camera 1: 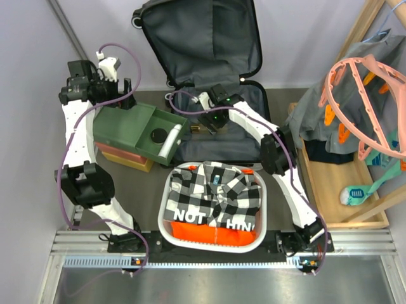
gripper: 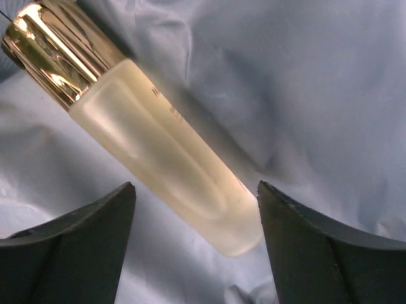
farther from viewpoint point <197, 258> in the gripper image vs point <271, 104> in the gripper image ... point <197, 258> in the gripper image
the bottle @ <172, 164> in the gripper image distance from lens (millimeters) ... 126
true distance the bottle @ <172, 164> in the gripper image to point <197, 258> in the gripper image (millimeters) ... 91
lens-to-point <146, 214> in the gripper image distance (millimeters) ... 166
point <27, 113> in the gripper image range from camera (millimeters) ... 133
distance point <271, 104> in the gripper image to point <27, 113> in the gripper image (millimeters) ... 134
